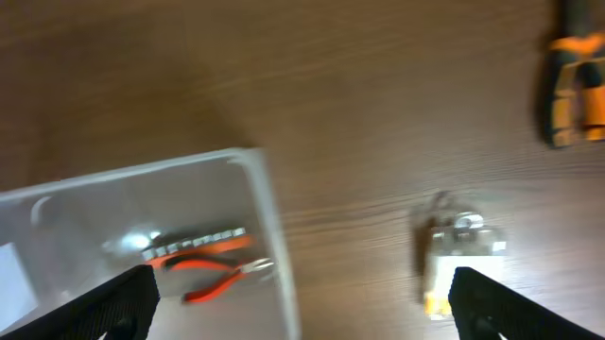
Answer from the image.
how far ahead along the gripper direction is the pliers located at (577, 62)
Looks like 22.6 centimetres.
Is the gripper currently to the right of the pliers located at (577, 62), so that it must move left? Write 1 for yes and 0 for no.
0
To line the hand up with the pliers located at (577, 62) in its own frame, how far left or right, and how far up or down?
Shift 25.4 centimetres right and 4.4 centimetres up.
